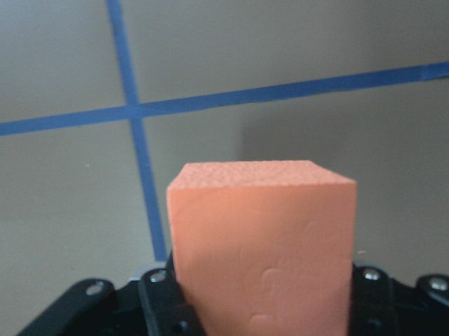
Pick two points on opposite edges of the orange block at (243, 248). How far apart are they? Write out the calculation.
Physical size ~ 5.8 cm
Endpoints: (173, 248), (352, 248)
Size in pixels = 352 - 173 = 179 px
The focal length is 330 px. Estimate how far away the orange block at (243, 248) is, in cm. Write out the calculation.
Depth = focal length * physical size / size in pixels = 330 * 5.8 / 179 = 10.7 cm
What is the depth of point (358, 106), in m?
0.214
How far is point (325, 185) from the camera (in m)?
0.103
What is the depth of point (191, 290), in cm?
10.6
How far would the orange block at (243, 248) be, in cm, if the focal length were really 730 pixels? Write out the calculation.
Depth = focal length * physical size / size in pixels = 730 * 5.8 / 179 = 23.7 cm
